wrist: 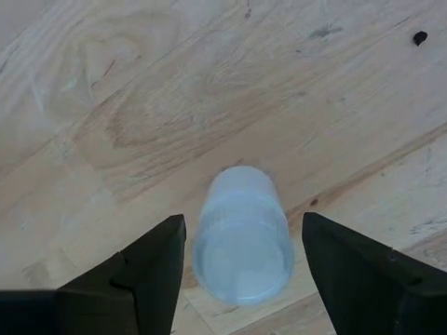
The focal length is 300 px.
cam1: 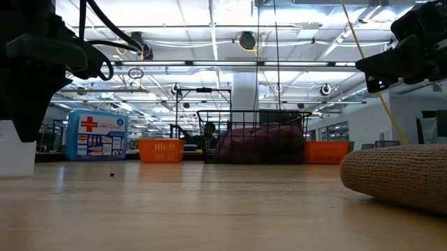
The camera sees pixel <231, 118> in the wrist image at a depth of 14.8 centimeters.
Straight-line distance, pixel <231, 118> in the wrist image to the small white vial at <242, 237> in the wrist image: 6.9 centimeters.
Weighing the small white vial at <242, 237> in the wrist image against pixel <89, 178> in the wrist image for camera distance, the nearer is the small white vial at <242, 237> in the wrist image.
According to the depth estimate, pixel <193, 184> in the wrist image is 15.9 centimeters from the camera.
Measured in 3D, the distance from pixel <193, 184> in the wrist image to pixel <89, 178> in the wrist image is 5.8 centimeters.
